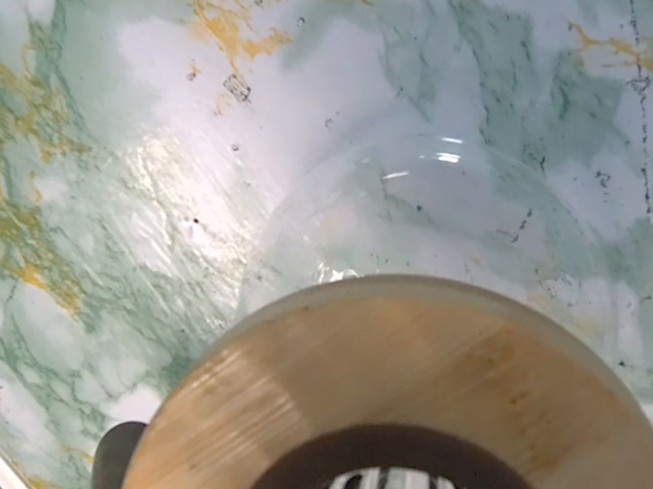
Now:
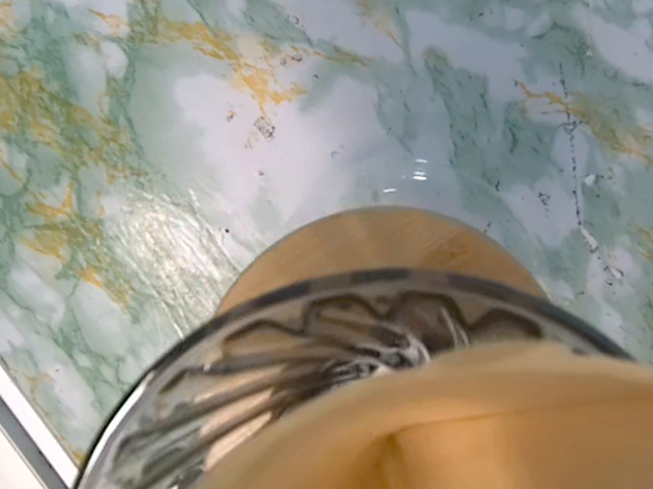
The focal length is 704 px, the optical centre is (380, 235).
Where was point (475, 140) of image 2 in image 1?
[513, 103]
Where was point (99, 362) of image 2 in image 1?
[50, 378]
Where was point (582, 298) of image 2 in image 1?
[648, 305]
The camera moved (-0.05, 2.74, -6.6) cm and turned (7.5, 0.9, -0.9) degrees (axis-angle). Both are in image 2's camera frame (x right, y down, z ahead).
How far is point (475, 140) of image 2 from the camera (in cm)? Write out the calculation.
Match in image 1: (513, 103)
Lens distortion: small, but non-square pixels can throw off triangulation
Depth by eye ≈ 28.7 cm
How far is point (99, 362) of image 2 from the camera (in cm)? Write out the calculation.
Match in image 1: (50, 378)
Lens distortion: small, but non-square pixels can throw off triangulation
Depth by eye ≈ 31.4 cm
